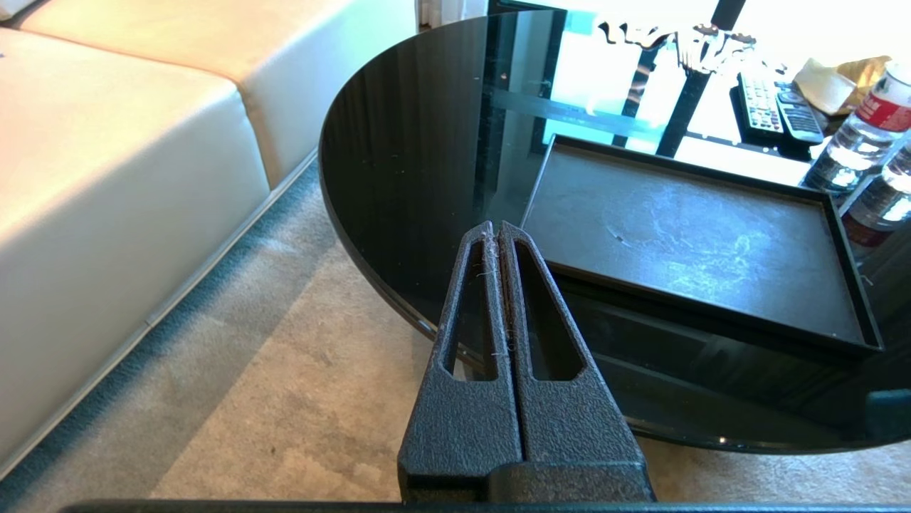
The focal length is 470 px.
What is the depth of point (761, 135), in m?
0.698
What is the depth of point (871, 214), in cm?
58.3
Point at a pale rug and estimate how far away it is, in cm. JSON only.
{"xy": [251, 408], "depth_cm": 83.8}
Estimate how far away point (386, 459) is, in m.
0.789
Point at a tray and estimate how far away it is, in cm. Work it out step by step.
Location: (703, 239)
Endpoints: (526, 208), (859, 281)
Span in the image = √((859 - 526)² + (281 - 208)²) = 341 px
Actual span ≈ 35.7 cm
Depth = focal length · actual span / span in the image = 470 · 35.7 / 341 = 49.2 cm
